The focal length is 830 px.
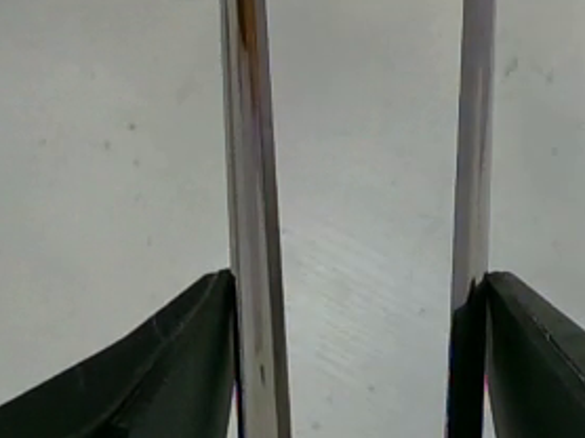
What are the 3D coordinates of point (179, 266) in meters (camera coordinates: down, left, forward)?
(0.019, 0.047, 0.361)

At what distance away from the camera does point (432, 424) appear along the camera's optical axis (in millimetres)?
312

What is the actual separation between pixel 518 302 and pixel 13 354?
0.33 metres

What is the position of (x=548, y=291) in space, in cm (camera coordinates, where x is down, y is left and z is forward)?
(2.6, -9.2, 29.4)

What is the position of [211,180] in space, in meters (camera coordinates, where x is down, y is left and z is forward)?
(-0.017, 0.034, 0.355)

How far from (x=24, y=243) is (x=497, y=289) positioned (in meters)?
0.32

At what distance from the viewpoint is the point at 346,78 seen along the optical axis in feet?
1.08

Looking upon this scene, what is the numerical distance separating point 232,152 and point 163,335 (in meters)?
0.25

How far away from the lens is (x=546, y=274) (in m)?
0.29

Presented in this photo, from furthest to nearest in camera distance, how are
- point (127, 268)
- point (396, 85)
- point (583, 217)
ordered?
point (127, 268), point (396, 85), point (583, 217)

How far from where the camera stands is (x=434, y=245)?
31.2cm

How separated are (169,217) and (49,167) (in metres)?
0.07

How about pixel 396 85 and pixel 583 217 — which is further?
pixel 396 85

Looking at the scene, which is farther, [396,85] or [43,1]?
[43,1]

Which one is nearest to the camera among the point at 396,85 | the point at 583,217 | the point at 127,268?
the point at 583,217

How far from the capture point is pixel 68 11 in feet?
1.28

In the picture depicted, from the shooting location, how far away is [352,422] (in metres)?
0.33

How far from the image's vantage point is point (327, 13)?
33.3 cm

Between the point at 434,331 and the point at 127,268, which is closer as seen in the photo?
the point at 434,331

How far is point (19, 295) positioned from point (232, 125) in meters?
0.13

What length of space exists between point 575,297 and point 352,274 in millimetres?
86

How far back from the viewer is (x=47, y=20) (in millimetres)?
396

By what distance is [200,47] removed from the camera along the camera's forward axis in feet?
1.18
